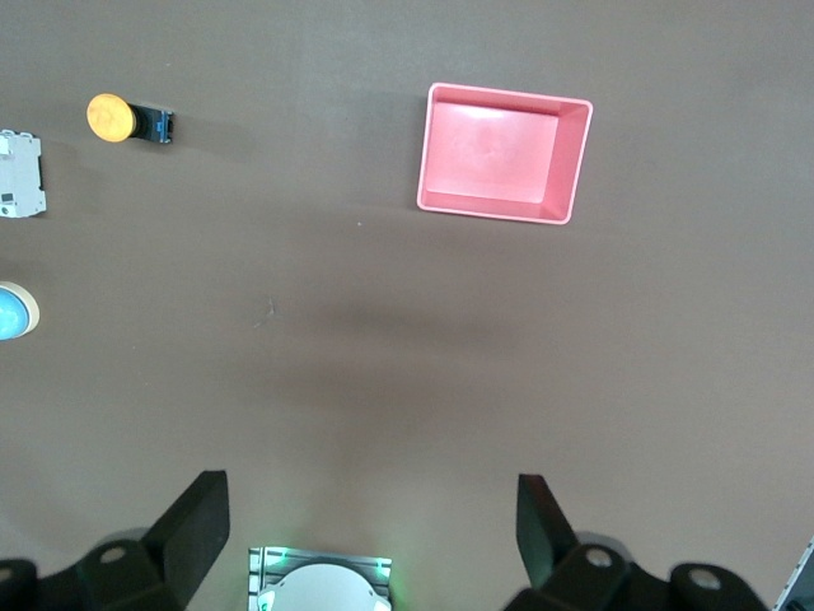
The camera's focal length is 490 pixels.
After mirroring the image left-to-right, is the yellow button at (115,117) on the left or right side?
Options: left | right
right
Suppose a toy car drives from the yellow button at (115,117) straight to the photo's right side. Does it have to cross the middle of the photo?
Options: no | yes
yes
